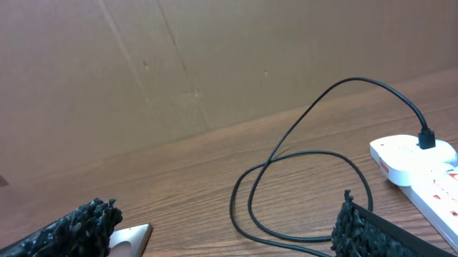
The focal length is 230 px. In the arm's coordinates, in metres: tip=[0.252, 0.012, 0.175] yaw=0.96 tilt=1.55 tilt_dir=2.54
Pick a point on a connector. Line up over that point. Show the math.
Connector: at (426, 138)
Going straight down, the gripper lands: below the picture
Error right in the picture ≈ 0.194 m
Error up in the picture ≈ 0.157 m
Picture right, in the arm's axes = (cos(yaw), sin(yaw)) = (cos(0.96), sin(0.96)) = (0.574, 0.819)
Picture up, in the arm's axes = (-sin(yaw), cos(yaw)) = (-0.819, 0.574)
Move = error right * picture right + error up * picture up = 0.194 * (0.574, 0.819) + 0.157 * (-0.819, 0.574) = (-0.017, 0.249) m
Goal = tip + move = (0.252, 0.012) + (-0.017, 0.249) = (0.235, 0.261) m
Length of the move = sqrt((-0.017)^2 + 0.249^2) = 0.250 m
Lined up before the move (within 0.02 m)? 0.250 >= 0.02, so no
